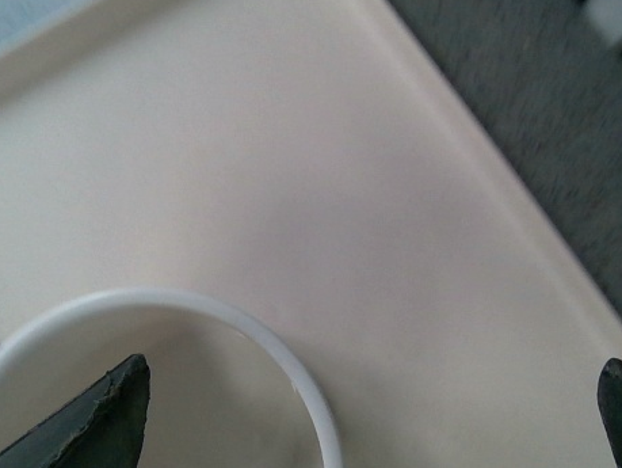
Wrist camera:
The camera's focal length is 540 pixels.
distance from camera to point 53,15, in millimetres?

Roughly 266 millimetres from the viewpoint.

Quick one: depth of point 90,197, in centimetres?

Around 24.5 centimetres.

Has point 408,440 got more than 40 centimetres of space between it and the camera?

No.

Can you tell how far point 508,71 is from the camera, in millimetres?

268 millimetres or so.

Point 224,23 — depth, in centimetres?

26.7 centimetres, roughly.

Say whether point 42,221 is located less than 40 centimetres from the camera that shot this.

Yes.

